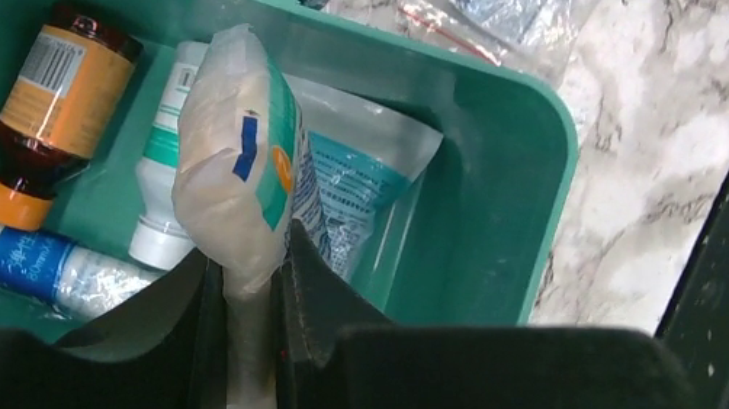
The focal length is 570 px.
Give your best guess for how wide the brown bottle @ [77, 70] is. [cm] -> 4.0 centimeters
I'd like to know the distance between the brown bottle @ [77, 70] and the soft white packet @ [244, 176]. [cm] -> 16.5 centimeters
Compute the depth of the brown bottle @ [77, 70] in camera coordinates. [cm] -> 23.9 centimeters
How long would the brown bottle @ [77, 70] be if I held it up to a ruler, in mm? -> 97 millimeters
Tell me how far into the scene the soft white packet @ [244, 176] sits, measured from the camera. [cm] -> 10.1 centimeters
